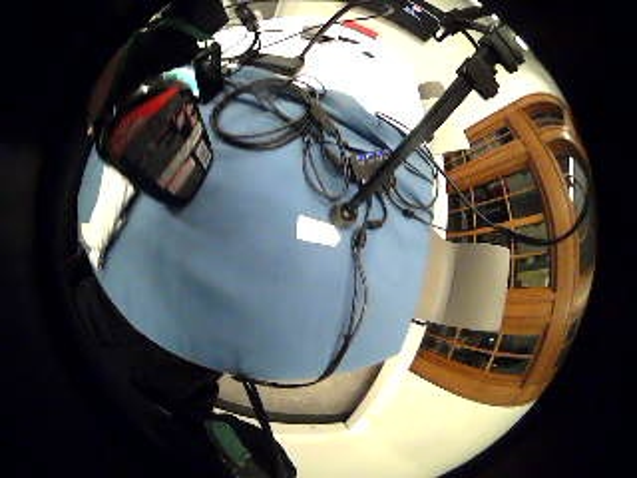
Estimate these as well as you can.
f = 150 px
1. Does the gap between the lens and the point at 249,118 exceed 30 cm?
No.
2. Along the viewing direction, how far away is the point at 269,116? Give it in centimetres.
19.3
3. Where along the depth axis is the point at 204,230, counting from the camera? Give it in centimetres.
15.1
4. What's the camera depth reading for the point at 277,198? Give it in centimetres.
18.4
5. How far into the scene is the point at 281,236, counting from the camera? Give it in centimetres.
18.0
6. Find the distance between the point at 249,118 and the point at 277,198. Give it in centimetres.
14.5
